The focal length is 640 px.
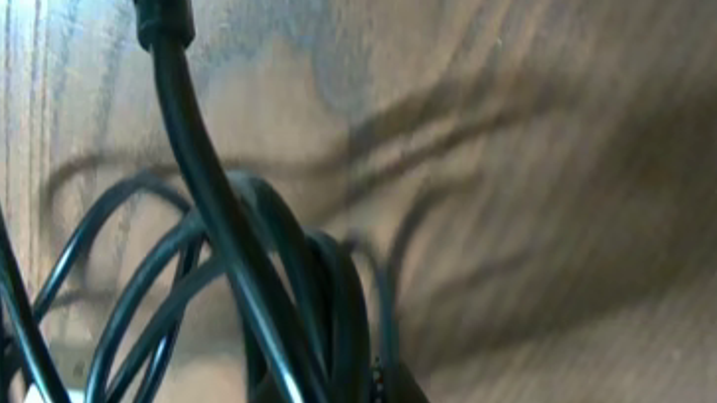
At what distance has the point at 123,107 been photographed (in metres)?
0.172

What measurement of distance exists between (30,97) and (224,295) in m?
0.081

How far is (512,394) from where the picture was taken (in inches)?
8.32

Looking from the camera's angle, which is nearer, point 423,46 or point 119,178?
point 423,46

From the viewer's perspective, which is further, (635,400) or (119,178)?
(635,400)

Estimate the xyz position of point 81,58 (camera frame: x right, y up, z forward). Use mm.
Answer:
(-73, 38, 166)

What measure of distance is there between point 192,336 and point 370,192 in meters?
0.083

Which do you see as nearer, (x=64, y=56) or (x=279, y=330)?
(x=279, y=330)

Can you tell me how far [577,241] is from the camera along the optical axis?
18.0 centimetres

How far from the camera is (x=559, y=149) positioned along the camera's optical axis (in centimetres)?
16.6

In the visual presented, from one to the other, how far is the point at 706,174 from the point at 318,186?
101 millimetres

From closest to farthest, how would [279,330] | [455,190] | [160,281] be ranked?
1. [279,330]
2. [455,190]
3. [160,281]

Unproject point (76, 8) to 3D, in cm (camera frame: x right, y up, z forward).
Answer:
(-7.2, 4.9, 15.9)

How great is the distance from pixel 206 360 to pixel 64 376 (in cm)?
5.6

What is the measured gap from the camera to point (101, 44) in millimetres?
163

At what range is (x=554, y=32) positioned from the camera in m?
0.151

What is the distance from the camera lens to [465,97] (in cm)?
16.2

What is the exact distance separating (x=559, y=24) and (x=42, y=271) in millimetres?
172

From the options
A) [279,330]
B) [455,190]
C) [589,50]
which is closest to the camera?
[279,330]

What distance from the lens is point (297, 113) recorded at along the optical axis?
16.8cm

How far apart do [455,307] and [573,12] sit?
92 millimetres

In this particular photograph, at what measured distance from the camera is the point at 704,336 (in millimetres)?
193

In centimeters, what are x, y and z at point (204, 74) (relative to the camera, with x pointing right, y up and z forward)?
(-4.0, 3.3, 16.5)
